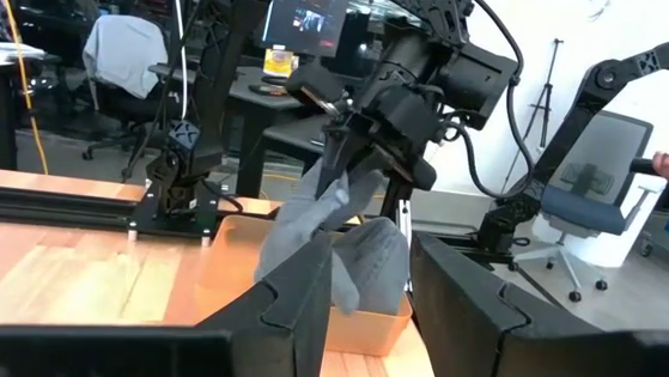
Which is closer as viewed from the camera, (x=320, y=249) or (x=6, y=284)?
(x=320, y=249)

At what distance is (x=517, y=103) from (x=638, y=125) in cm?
129.2

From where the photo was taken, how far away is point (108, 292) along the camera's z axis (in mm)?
486

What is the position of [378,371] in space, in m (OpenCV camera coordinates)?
(0.052, 0.216, 0.458)

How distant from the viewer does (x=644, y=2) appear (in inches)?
110.06

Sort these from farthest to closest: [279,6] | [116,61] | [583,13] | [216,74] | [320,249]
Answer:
1. [583,13]
2. [116,61]
3. [279,6]
4. [216,74]
5. [320,249]

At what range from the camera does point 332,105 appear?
15.08 inches

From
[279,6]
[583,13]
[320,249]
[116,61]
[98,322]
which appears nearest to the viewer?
[320,249]

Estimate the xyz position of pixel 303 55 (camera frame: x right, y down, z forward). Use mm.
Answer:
(-121, -519, 1509)

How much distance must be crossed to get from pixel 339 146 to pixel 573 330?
0.34 metres

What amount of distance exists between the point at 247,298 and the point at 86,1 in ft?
12.32

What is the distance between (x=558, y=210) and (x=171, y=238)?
2.47 metres

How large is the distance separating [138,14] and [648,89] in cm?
370.9

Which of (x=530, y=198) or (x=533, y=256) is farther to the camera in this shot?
(x=533, y=256)

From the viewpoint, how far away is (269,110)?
109.0cm

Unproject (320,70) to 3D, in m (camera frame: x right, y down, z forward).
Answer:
(-0.013, -0.112, 0.365)

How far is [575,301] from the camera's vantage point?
2400 mm

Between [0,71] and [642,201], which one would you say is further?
[642,201]

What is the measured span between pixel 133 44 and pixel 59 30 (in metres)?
0.67

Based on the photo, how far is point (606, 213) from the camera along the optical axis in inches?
91.21

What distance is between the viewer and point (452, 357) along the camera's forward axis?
77 millimetres

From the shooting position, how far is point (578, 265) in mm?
2885

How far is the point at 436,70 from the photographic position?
0.40 meters
